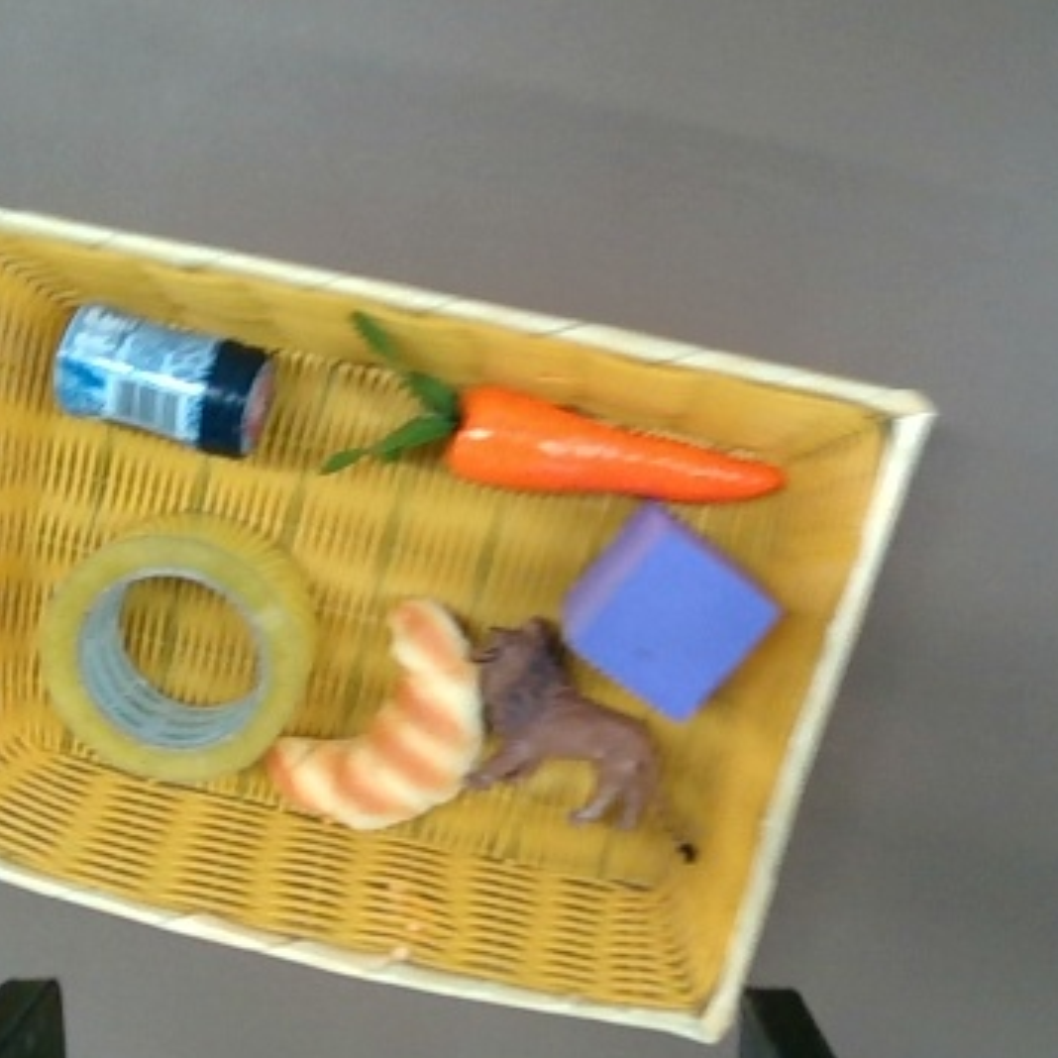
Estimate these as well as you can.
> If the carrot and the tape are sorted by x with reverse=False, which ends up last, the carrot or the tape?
the carrot
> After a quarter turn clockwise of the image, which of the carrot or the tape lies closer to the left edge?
the tape
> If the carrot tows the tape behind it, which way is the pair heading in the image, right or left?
right
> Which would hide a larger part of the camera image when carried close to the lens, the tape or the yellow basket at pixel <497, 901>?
the yellow basket
